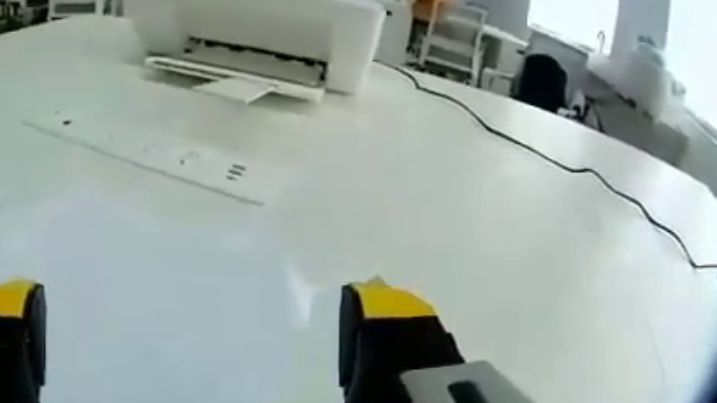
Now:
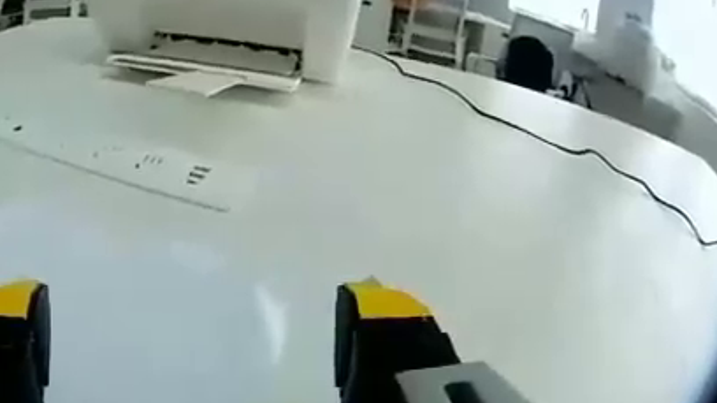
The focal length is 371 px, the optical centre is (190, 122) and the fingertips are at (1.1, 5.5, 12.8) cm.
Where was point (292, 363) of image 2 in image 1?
[312, 353]
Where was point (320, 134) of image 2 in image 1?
[344, 142]
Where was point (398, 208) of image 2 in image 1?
[410, 214]
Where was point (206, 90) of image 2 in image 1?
[245, 98]
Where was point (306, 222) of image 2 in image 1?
[330, 221]
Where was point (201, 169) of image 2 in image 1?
[238, 167]
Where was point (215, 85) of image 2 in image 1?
[251, 93]
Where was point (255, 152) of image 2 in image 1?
[286, 154]
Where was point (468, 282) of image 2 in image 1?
[470, 284]
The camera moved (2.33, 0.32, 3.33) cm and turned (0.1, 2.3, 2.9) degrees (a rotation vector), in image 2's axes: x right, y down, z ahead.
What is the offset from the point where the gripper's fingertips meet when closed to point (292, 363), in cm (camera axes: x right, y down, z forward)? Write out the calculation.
Match in image 1: (312, 353)
Lens distortion: too large to triangulate
Estimated depth ≈ 14.6 cm
Right of the camera ≈ 4.9 cm
Down from the camera ≈ 11.6 cm
From the fingertips = (right, down, depth) − fingertips = (4.9, 11.6, 14.6) − (1.1, 5.5, 12.8) = (3.8, 6.1, 1.8) cm
Between the fingers? no
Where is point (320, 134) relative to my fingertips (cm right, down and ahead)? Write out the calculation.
Match in image 1: (344, 142)
Lens distortion: small
Corrected for the turn = (344, 142) rotated by (-0.1, -2.3, -2.9) degrees = (328, 135)
Shift in x = 328 − 320 = 8 px, too small to triangulate
Estimated depth ≈ 36.3 cm
Right of the camera ≈ 13.3 cm
Down from the camera ≈ 1.3 cm
From the fingertips = (right, down, depth) − fingertips = (13.3, 1.3, 36.3) − (1.1, 5.5, 12.8) = (12.2, -4.2, 23.5) cm
Between the fingers? no
